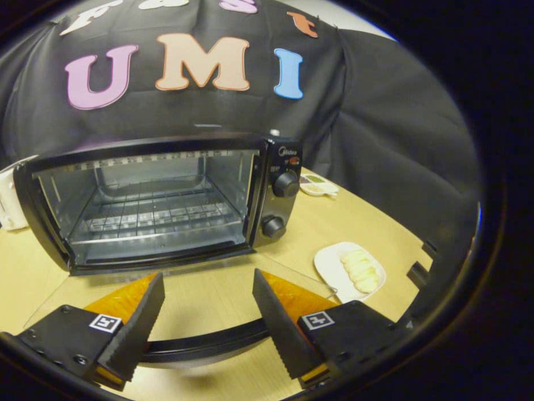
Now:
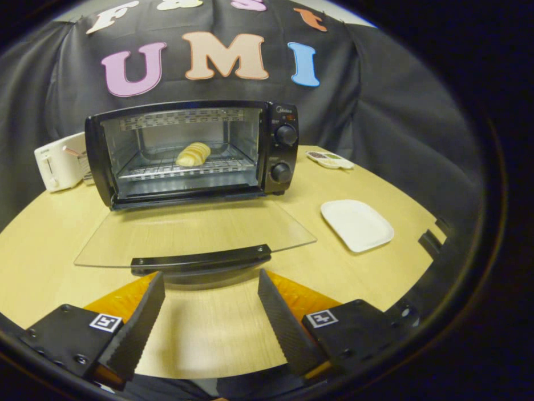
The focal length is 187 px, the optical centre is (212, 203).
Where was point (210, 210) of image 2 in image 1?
[189, 272]
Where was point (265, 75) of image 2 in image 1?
[246, 85]
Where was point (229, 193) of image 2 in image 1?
[211, 253]
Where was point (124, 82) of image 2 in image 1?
[86, 92]
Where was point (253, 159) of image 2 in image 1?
[240, 211]
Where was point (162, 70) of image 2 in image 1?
[130, 78]
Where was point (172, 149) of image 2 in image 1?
[137, 183]
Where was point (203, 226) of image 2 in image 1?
[184, 297]
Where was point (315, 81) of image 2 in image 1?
[299, 93]
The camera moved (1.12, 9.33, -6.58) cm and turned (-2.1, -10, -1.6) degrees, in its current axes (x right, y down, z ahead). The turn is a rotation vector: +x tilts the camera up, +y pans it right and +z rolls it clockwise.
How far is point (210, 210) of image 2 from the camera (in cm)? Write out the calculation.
Match in image 1: (189, 272)
Lens distortion: too large to triangulate
Depth: about 32.9 cm
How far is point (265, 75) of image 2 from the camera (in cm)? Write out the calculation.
Match in image 1: (246, 85)
Lens distortion: too large to triangulate
Depth: about 59.2 cm
